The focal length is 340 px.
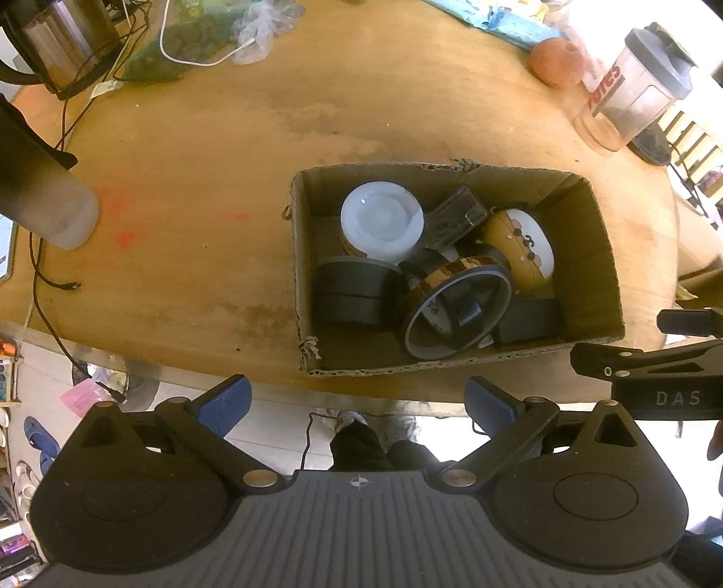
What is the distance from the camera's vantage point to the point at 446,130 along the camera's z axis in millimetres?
308

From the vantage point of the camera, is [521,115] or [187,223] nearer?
[187,223]

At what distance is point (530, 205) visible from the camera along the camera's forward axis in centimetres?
27.1

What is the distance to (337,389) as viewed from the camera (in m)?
0.25

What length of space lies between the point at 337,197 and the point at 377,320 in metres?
0.10

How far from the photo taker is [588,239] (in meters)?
0.23

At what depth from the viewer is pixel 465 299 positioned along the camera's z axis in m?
0.20

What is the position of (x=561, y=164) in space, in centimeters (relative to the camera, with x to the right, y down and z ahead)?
(23.0, -15.7, 31.0)

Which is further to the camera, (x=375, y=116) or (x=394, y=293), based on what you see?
(x=375, y=116)

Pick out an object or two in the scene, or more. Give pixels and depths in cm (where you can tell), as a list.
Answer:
- white cup (382, 221): 21.4 cm
- open cardboard box (592, 253): 22.2 cm
- orange fruit (558, 61): 29.4 cm
- large tape roll (456, 312): 20.3 cm
- kettle (58, 41)
- frosted bottle (41, 198)

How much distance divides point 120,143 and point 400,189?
0.34 meters

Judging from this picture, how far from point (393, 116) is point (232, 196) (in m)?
0.18

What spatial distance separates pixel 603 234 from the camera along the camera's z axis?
0.21 m

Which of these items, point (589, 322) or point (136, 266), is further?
point (136, 266)

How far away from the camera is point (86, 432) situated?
0.06m

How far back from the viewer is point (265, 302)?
0.863 feet

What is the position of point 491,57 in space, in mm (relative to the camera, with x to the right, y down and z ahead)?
(182, -336, 346)

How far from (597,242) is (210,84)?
0.44m
